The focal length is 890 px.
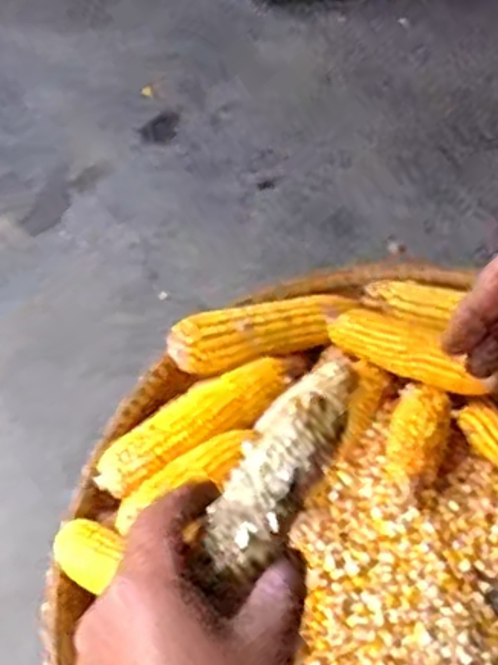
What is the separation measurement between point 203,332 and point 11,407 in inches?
9.26

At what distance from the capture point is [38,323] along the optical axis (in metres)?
0.94

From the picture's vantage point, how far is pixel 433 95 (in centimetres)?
104.7

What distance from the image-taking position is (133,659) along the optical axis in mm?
267

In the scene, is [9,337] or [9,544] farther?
[9,337]

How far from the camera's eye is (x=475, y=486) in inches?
29.67

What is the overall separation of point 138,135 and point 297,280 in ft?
1.01

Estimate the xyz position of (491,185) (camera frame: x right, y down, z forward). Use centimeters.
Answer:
(26.5, -16.0, 98.8)

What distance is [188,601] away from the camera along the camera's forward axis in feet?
0.91

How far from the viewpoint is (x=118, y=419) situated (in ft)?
2.60

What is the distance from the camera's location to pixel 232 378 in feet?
2.55

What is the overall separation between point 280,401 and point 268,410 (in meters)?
0.01

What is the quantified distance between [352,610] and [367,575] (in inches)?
1.24

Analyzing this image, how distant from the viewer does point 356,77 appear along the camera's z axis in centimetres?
107.9

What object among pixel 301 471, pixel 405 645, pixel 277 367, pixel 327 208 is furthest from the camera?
pixel 327 208

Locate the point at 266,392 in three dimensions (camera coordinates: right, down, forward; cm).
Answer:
(1.5, 5.2, 77.4)

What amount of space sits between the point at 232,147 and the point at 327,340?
0.32 meters

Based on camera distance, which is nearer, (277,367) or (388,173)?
(277,367)

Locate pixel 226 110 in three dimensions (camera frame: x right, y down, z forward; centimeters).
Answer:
(-2.6, -26.2, 107.8)

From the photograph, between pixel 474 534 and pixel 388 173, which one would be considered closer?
pixel 474 534

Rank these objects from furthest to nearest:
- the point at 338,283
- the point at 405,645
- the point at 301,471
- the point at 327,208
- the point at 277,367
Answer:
the point at 327,208 > the point at 338,283 > the point at 277,367 > the point at 405,645 > the point at 301,471

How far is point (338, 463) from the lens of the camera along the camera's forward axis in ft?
2.56

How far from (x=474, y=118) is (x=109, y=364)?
0.49 m
